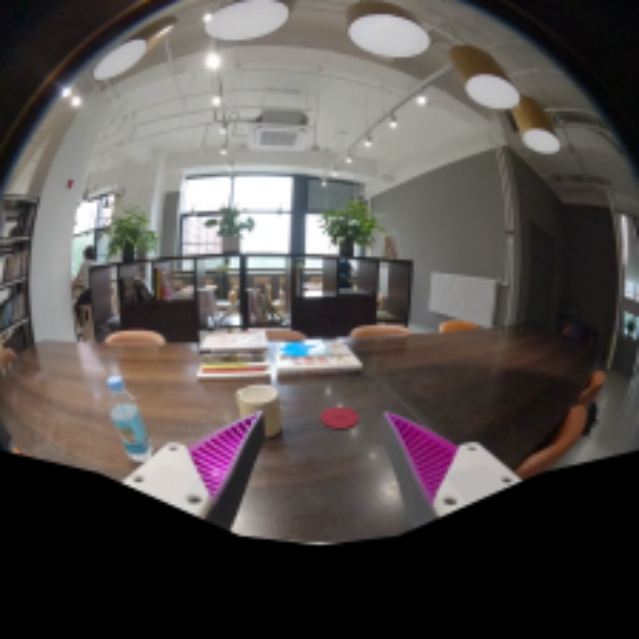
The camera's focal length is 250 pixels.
- Which is farther from the spot the photo was taken from, the long dark brown wooden table @ (429, 386) or point (175, 181)?
- point (175, 181)
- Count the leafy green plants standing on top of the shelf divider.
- There are three leafy green plants on top of the divider.
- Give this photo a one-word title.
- Workspace
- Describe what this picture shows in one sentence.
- A gripper with purple ridged fingers reaches over a dark wooden table holding a water bottle, a cup, a red coaster and some books, in a bright room with plants on a shelf divider.
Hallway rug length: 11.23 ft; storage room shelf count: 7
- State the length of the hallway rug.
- The hallway rug is 11.23 ft long.
